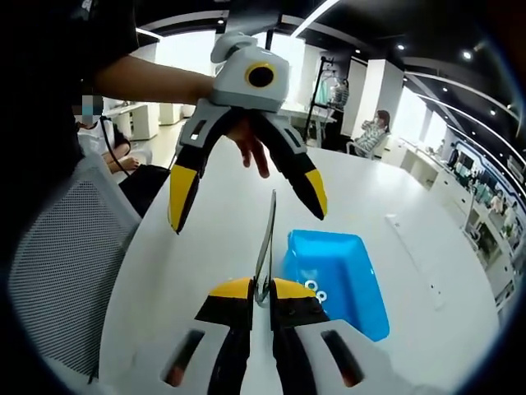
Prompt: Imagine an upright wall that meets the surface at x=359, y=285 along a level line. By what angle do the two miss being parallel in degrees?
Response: 9°.

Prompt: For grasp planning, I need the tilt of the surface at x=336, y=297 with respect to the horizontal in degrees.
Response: 0°.

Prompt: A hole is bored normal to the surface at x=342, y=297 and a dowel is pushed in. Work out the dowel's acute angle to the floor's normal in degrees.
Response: 1°.

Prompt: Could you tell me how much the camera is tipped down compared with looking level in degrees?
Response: 36°.

